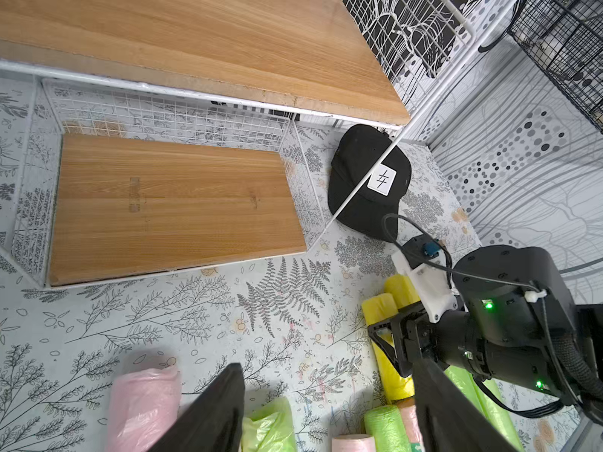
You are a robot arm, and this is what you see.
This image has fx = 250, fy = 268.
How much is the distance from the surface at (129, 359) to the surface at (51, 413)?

61 millimeters

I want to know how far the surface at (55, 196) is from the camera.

322 millimeters

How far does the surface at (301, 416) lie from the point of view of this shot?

308 millimeters

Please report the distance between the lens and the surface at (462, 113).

702 millimeters

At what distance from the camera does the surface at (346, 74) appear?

213 millimeters

